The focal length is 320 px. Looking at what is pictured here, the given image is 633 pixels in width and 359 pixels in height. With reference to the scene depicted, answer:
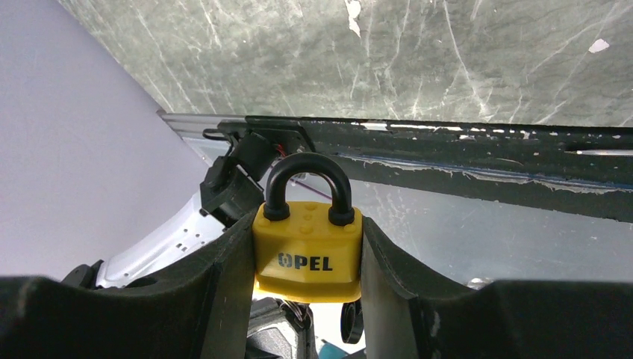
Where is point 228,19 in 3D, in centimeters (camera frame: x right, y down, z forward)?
(-10.4, -17.6, 35.6)

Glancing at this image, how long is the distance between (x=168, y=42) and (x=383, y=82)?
0.319 metres

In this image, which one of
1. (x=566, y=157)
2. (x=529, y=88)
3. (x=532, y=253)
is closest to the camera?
(x=529, y=88)

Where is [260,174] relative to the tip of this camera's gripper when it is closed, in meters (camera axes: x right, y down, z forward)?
(-0.090, -0.024, 0.350)

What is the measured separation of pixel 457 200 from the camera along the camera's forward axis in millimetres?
417

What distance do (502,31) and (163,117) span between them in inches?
25.60

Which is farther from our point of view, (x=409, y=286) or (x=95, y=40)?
(x=95, y=40)

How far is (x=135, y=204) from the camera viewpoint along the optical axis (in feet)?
2.209

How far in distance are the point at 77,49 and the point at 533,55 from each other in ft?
2.202

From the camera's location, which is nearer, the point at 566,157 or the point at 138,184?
the point at 566,157

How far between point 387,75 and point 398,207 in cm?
25.1

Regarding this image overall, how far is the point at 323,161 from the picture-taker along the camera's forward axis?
12.0 cm

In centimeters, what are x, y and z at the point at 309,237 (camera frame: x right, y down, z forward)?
(-0.5, 2.2, 12.2)

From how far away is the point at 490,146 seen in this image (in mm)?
324

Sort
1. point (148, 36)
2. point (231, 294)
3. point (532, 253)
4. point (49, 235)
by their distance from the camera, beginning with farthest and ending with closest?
point (49, 235), point (148, 36), point (532, 253), point (231, 294)

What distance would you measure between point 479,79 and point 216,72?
0.343 metres

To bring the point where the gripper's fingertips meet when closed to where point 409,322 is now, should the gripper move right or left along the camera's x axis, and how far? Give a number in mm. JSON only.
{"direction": "right", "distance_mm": 20}

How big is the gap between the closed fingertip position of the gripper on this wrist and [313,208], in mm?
16

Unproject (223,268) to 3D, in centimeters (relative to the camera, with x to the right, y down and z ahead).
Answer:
(-2.6, 2.3, 8.4)

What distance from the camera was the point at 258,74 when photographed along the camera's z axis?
41.1 cm

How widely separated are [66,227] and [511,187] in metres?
0.716

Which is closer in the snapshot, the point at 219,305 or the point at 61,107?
the point at 219,305

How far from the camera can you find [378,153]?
0.427 meters

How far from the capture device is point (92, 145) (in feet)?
1.950

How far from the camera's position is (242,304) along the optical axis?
10.3cm

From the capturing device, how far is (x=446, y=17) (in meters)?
0.243

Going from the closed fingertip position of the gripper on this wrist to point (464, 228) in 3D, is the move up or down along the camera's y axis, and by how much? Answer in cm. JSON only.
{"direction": "down", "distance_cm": 5.4}
